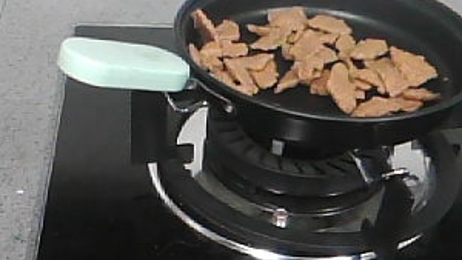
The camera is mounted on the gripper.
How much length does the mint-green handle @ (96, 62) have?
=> 6.1 cm or so.
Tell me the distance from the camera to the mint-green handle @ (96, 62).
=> Depth: 31.5 cm.
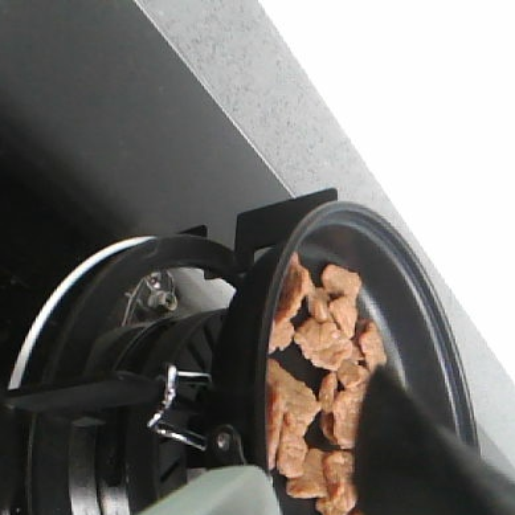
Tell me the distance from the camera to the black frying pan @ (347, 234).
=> Depth: 23.9 cm.
